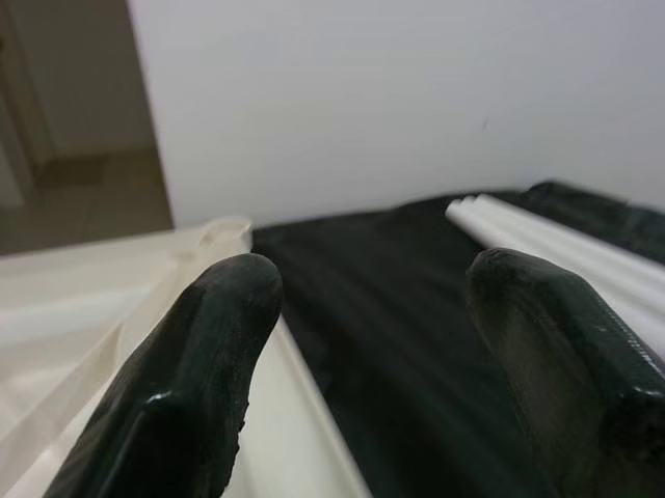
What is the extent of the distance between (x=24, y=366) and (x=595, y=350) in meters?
0.394

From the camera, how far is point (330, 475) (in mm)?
246

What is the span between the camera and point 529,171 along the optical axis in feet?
2.666

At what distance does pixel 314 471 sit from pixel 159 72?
0.482 meters

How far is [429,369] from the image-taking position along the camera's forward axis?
34.5 cm

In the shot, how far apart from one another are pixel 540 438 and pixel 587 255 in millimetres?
483

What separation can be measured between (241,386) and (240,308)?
0.044 feet

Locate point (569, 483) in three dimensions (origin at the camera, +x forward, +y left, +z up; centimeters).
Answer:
(6.5, -3.6, -3.7)

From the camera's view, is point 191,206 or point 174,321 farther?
point 191,206

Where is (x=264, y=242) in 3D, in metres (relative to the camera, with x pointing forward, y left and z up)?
(0.561, 0.097, 0.006)

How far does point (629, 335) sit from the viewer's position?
63 mm

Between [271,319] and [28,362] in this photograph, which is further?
[28,362]

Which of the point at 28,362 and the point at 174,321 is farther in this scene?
the point at 28,362

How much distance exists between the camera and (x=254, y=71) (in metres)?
0.552

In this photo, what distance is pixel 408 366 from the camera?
0.349m

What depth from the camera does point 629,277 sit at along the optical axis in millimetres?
434

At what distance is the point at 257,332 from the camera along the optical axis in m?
0.081

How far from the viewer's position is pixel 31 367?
325 mm

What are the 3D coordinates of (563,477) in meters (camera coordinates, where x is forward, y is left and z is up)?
(0.066, -0.035, -0.036)

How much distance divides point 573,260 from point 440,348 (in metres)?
0.216

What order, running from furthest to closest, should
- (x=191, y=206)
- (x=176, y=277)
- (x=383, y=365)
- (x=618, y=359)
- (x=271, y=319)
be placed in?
1. (x=191, y=206)
2. (x=176, y=277)
3. (x=383, y=365)
4. (x=271, y=319)
5. (x=618, y=359)

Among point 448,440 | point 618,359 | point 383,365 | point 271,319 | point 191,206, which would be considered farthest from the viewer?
point 191,206

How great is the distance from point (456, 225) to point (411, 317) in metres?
0.239
